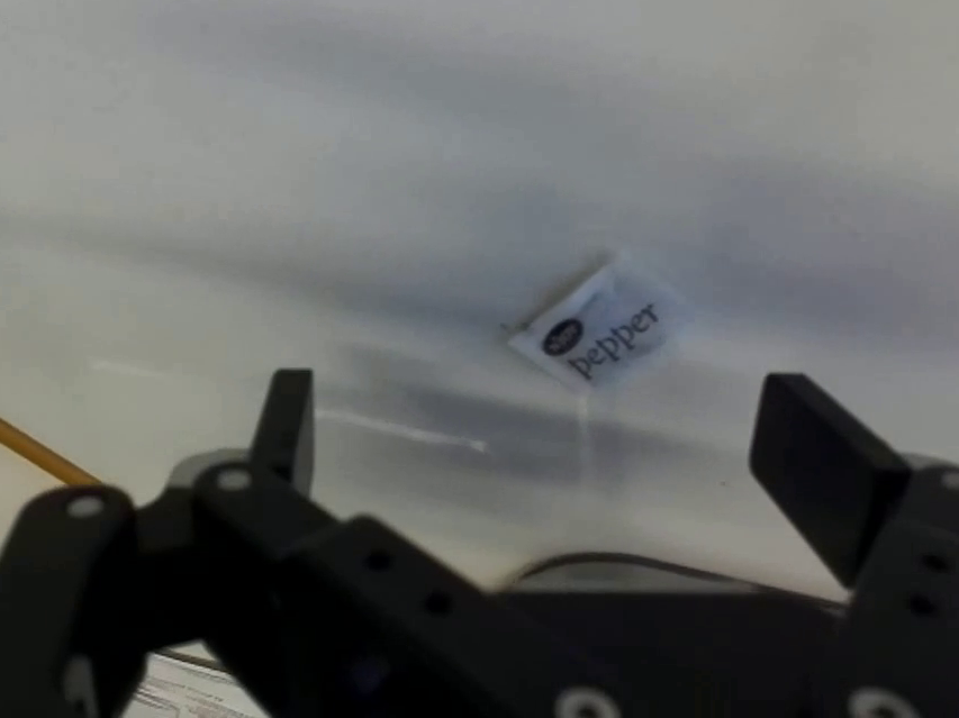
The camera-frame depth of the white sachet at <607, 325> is 7.6 in.
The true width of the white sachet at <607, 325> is 1.4 in.
